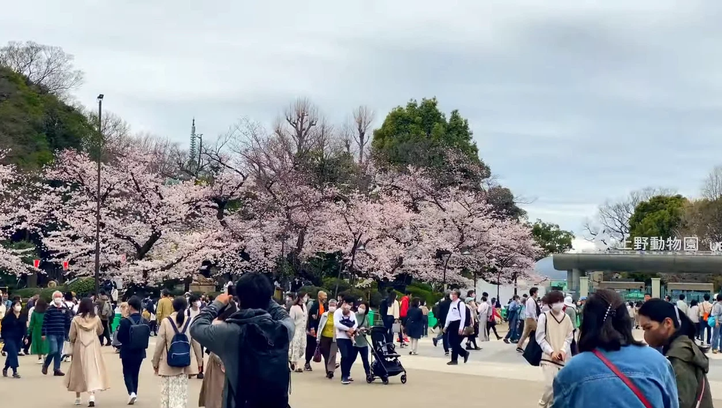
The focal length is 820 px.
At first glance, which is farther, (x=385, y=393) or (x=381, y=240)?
(x=381, y=240)

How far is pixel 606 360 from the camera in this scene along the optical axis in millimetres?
3207

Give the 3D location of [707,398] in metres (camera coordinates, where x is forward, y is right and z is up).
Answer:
(4.61, 1.94, -1.09)

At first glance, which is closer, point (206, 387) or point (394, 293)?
point (206, 387)

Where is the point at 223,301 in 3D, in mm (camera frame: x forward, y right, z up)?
(5375, -901, -635)

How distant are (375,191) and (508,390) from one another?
3219 cm

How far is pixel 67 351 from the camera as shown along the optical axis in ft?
61.3

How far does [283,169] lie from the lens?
37312mm

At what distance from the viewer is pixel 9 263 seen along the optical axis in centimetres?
3578

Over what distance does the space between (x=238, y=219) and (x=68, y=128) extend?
15.7 m

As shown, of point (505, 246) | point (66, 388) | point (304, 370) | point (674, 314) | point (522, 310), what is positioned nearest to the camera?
point (674, 314)

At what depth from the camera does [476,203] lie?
45.2m

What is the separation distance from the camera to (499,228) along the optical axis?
4494 cm

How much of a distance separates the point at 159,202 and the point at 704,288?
31183 millimetres

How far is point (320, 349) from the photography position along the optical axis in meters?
15.7

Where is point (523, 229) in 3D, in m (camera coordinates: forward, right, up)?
(46.81, 9.29, -1.44)

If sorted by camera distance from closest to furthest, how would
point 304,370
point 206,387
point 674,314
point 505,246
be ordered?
point 674,314
point 206,387
point 304,370
point 505,246

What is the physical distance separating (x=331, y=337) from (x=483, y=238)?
2934cm

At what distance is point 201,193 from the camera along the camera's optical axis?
38656mm

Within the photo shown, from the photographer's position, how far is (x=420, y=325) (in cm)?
2100

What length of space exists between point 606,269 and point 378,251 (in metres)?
17.6

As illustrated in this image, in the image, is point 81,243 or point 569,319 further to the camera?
point 81,243

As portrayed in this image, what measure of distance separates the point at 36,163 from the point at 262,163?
1383 centimetres
